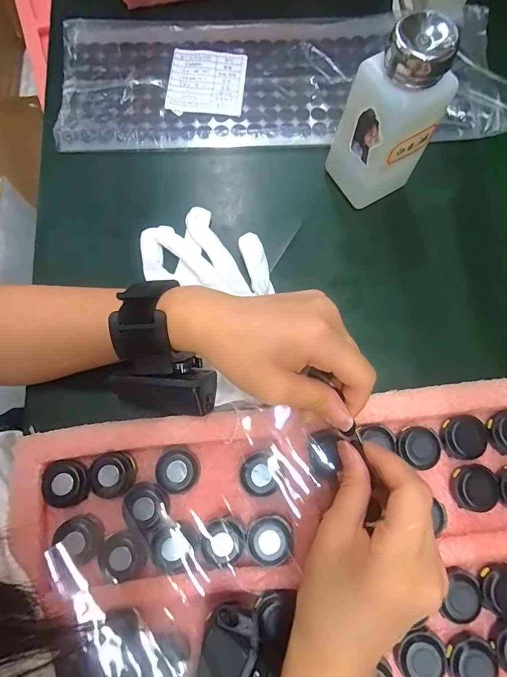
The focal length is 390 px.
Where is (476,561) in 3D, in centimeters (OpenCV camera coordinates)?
(14.5, 14.5, 25.8)

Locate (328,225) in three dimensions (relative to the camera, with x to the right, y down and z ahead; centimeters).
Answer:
(6.4, -9.7, 33.9)

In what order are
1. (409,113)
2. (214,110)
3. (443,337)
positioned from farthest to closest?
(214,110) → (443,337) → (409,113)

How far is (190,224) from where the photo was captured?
1.062 feet

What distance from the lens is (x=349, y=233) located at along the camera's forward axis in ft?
1.10

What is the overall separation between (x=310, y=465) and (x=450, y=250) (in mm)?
216

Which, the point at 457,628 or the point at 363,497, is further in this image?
the point at 457,628

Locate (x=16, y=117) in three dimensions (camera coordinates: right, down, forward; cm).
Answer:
(-41.9, -39.1, 69.6)

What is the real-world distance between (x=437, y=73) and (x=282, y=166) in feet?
0.46

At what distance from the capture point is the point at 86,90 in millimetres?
359

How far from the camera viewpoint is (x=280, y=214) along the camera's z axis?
339 millimetres

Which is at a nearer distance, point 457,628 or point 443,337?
point 457,628

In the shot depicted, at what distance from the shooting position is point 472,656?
242 millimetres

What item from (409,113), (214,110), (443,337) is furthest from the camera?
(214,110)

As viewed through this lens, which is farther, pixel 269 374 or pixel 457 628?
pixel 457 628

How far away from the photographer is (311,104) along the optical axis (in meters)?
0.36

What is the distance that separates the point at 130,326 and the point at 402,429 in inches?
7.81

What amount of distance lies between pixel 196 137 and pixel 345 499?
318 millimetres

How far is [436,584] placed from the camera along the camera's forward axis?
6.83 inches

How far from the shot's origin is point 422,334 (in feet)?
1.04

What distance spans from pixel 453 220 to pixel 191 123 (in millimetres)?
247

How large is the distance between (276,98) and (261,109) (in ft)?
0.06

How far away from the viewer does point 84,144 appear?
349 millimetres
